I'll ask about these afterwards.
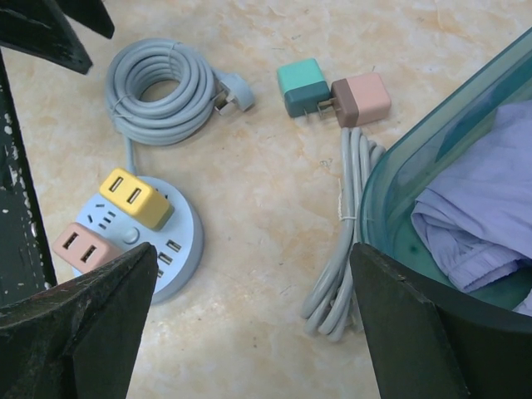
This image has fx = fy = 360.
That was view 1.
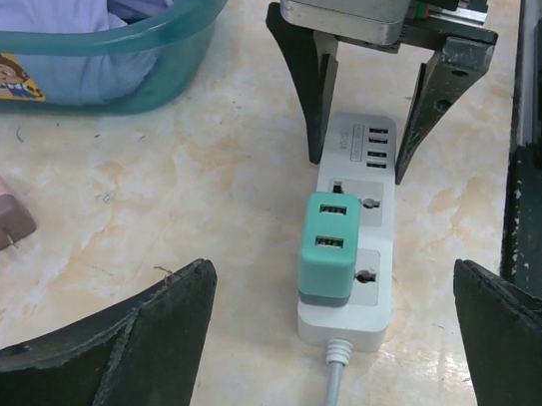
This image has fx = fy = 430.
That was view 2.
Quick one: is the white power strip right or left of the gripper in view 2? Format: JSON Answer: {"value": "right"}
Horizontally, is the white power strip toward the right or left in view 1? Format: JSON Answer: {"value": "left"}
